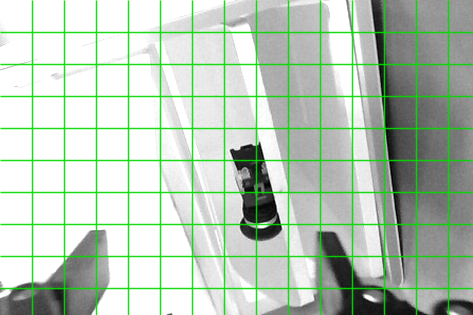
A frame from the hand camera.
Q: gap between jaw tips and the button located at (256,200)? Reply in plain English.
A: 17.2 cm.
